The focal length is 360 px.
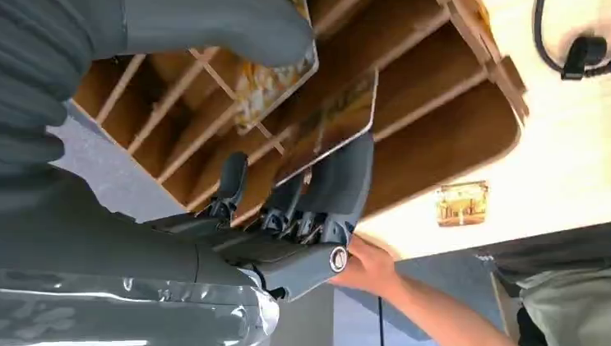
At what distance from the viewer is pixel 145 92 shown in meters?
0.271

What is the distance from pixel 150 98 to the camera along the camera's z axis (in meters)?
0.274

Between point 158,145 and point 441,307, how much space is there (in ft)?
1.507

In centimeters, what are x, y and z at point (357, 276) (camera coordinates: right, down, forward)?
(7.1, 14.1, 48.5)

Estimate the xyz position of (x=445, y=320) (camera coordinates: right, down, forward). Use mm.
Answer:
(206, 218, 519)

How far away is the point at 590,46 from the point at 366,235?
335 mm

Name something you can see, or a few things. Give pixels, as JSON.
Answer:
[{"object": "gold-printed card", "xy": [330, 124]}]

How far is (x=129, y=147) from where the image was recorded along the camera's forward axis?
24.2 centimetres

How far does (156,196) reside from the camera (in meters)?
1.957

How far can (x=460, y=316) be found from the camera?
1.725 feet

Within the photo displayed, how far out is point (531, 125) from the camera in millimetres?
298

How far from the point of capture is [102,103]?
240 mm

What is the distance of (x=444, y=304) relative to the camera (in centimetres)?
52.5

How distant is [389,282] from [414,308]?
6.3 cm
